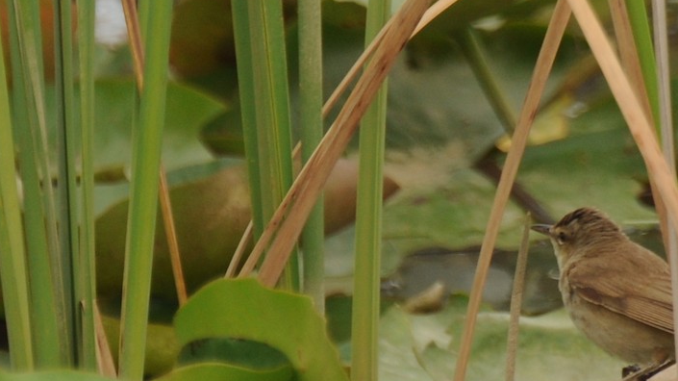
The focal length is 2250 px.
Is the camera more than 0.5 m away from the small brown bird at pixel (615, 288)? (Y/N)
Y
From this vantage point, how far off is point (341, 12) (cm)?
112.1 cm
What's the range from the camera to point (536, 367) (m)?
0.996 m
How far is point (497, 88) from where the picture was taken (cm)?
115.1 cm
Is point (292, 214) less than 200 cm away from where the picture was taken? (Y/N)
Y
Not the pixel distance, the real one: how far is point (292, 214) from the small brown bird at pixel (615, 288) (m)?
0.323 m
